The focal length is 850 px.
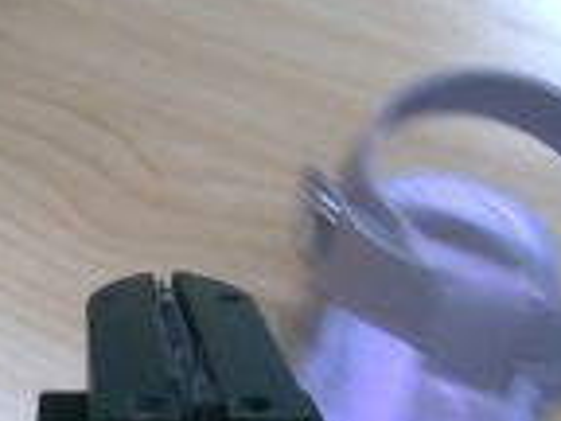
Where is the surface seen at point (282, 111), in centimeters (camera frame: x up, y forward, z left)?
(3.0, 26.7, 0.1)

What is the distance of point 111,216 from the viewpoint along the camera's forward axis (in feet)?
0.768

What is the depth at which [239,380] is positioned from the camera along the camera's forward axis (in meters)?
0.083

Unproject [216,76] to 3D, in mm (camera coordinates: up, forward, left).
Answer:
(42, 273, 21)

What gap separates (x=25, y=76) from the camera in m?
0.267

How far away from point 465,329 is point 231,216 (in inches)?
4.42

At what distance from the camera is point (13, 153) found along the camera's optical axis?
0.805 ft

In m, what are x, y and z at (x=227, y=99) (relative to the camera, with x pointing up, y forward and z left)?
(0.034, 0.267, 0.017)

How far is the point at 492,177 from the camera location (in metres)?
0.256

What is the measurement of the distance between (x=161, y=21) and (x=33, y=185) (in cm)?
8.1

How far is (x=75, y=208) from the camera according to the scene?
23.5cm

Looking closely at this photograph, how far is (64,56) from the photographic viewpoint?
0.274 m

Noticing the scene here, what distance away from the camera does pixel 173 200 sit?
240 mm

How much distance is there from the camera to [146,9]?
29.2 centimetres

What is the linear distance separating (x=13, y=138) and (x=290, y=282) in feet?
0.311

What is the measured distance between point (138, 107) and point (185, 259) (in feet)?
0.195
